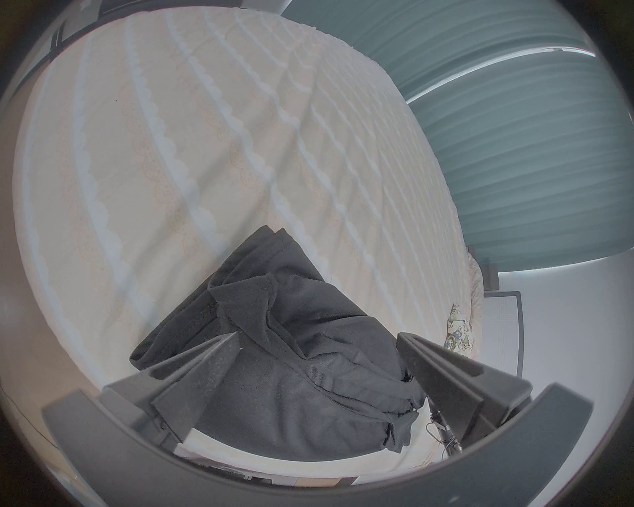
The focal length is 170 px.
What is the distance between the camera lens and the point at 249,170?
0.155 meters

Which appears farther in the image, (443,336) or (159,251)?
(443,336)

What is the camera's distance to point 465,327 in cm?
51.5

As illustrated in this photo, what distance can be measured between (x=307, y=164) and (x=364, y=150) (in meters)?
0.165

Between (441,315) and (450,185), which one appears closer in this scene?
(441,315)

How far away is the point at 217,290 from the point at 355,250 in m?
0.180

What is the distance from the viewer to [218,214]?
135mm

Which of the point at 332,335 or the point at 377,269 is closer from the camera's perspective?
the point at 332,335

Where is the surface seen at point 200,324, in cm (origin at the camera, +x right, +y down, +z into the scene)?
(-8.6, 5.3, 10.7)

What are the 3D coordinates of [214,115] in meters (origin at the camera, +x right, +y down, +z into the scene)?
(-0.109, -0.148, 0.134)

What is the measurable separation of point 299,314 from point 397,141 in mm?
555

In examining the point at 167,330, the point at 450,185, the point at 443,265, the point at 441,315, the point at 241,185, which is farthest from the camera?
the point at 450,185

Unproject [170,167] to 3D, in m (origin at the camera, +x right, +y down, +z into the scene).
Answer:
(-0.126, -0.074, 0.110)

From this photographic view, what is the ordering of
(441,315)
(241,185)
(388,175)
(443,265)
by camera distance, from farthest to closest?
1. (443,265)
2. (441,315)
3. (388,175)
4. (241,185)

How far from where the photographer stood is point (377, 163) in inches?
12.41

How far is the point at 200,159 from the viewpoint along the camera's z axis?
0.127m

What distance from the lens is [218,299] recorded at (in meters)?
0.110

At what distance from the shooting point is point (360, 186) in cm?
26.6

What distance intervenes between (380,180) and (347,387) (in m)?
0.347

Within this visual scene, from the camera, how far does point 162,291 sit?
101 millimetres

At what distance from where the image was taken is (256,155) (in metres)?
0.161

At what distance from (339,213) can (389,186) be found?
0.619ft

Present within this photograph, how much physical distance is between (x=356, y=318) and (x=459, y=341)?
0.647m
